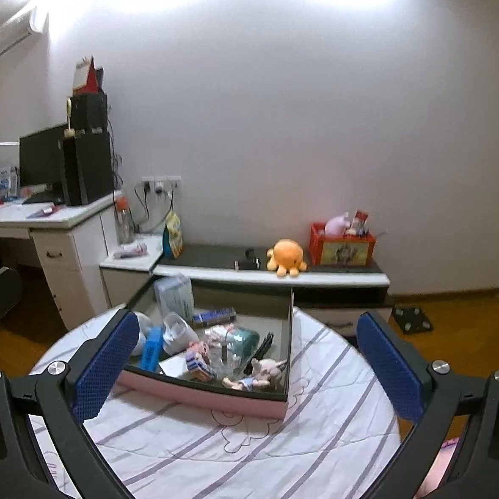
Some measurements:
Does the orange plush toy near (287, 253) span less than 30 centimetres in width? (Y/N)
Y

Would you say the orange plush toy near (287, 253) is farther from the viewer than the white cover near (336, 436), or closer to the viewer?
farther

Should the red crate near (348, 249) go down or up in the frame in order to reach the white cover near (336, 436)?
down

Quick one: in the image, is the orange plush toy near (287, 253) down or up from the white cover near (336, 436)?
up

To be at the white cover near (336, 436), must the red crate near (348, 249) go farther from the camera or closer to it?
closer

